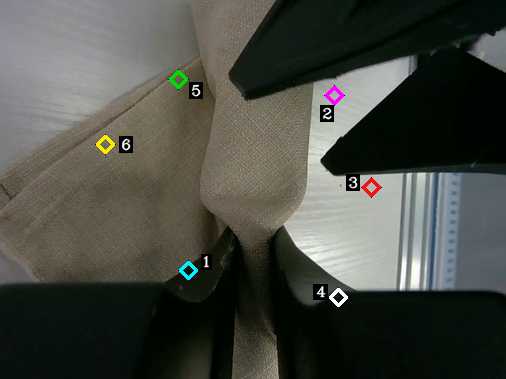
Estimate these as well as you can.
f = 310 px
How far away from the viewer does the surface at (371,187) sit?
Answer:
approximately 9.5 inches
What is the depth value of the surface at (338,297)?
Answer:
approximately 1.3 inches
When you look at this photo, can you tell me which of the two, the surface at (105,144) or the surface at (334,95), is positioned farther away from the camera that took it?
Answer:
the surface at (334,95)
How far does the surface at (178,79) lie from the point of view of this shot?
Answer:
approximately 5.3 inches
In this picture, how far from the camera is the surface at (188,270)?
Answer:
approximately 3.6 inches
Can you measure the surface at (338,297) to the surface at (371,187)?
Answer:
approximately 8.8 inches
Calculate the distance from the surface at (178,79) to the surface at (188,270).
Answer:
approximately 3.4 inches
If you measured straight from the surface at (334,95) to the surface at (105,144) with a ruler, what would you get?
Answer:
approximately 5.9 inches
